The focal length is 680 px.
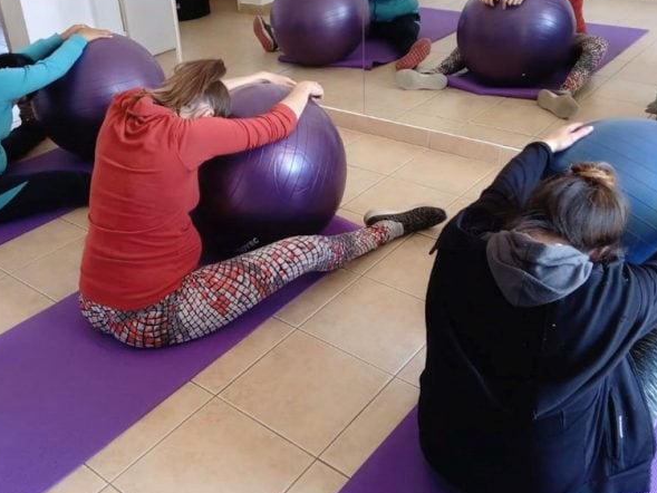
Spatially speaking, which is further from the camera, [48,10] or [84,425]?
[48,10]

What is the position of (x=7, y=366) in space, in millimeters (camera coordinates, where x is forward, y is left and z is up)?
(2113, 1009, -377)

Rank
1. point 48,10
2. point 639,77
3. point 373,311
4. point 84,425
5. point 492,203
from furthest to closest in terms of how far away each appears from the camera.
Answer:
point 48,10
point 639,77
point 373,311
point 84,425
point 492,203

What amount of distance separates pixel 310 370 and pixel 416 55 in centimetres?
252

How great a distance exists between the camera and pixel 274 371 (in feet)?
6.79

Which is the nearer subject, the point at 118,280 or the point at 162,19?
the point at 118,280

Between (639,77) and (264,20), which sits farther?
(264,20)

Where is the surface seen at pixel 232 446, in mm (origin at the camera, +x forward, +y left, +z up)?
(1826, 257, -536)

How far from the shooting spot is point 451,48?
391cm

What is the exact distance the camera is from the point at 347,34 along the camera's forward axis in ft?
13.3

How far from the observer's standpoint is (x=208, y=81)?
2.11 m

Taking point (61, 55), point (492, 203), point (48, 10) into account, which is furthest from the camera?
point (48, 10)

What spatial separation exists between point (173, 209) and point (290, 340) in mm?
562

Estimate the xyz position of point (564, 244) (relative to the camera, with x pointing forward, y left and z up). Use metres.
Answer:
(1.26, -0.43, 0.00)

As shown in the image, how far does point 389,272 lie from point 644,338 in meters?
0.98

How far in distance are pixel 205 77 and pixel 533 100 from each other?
2160 mm

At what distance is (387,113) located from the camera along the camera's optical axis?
3.77m

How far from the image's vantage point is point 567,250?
116cm

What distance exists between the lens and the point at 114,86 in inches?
114

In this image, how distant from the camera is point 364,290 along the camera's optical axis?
241 cm

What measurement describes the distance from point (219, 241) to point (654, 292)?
1527 mm

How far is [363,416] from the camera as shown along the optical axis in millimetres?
1906

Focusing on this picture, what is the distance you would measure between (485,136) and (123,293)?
81.8 inches
